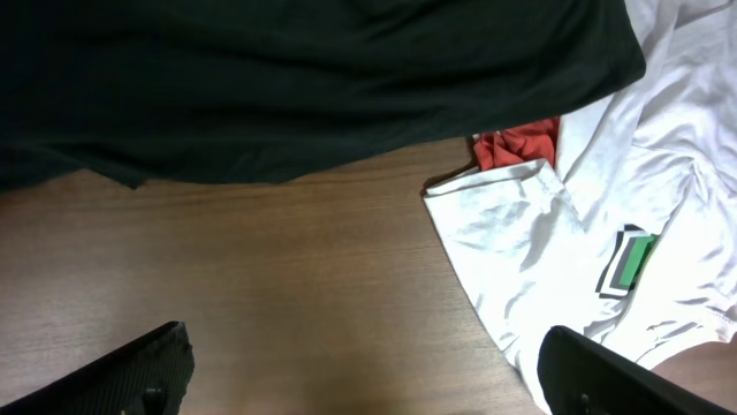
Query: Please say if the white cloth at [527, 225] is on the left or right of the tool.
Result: Right, that's it.
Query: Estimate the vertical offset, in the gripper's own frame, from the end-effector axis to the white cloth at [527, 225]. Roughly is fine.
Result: You'd move 8 cm down.
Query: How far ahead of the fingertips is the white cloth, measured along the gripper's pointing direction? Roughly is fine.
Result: Something like 22 cm.
